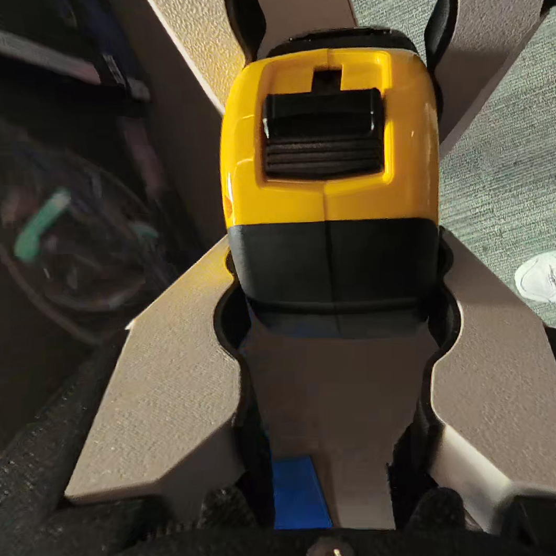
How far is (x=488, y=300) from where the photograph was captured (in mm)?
92

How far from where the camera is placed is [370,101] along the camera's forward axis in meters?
0.083

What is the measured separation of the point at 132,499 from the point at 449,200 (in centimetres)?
95.8

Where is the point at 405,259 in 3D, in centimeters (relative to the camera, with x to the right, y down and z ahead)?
(2.8, -0.4, 8.8)

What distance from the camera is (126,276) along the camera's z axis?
0.703ft

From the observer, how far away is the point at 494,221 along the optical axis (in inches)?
34.52

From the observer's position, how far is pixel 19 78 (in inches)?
8.12

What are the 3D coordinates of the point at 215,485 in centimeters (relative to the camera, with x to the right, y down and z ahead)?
(-0.9, 3.4, 7.3)

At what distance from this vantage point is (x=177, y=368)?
8.6 cm

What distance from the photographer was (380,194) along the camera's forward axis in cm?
8.3

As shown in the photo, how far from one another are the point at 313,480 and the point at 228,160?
26.1 cm

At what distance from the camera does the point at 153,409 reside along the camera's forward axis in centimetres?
7.9

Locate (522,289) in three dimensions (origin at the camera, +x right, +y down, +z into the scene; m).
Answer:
(0.549, 0.026, 0.862)

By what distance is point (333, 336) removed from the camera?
4.37 inches
